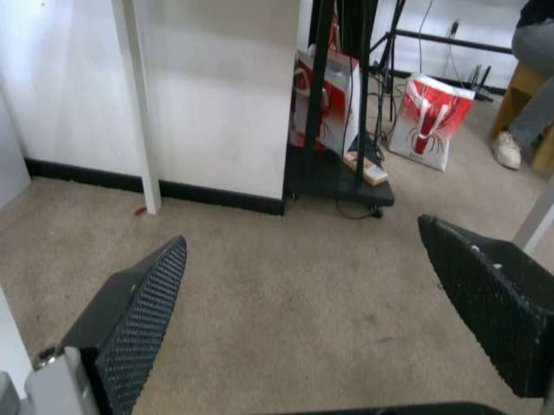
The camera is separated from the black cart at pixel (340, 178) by 1.087 m.
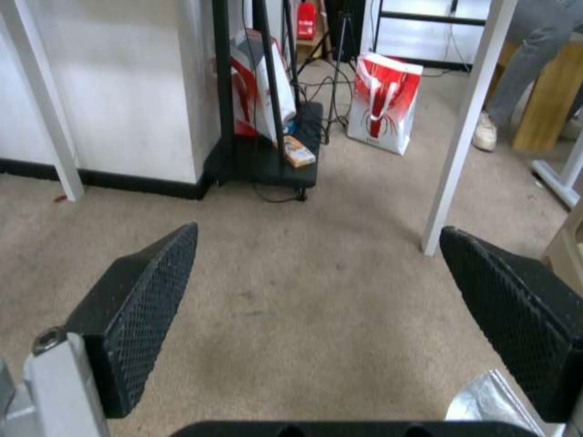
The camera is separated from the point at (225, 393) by 0.610 m.
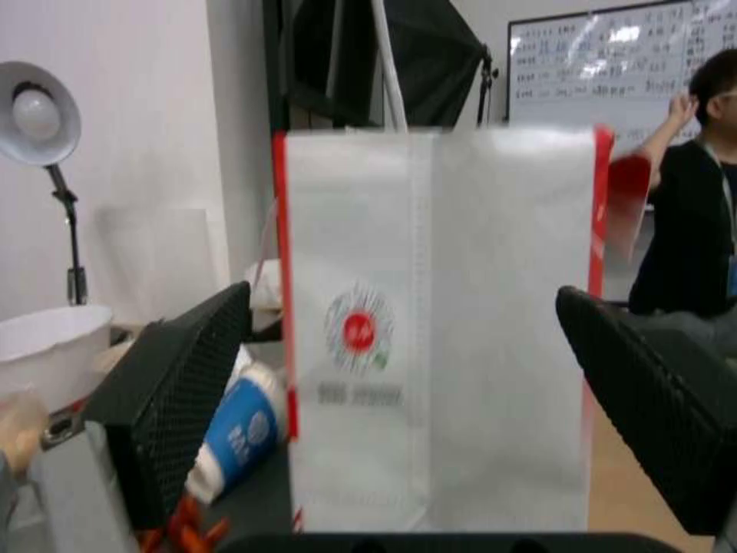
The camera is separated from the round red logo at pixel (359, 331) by 0.242 m.
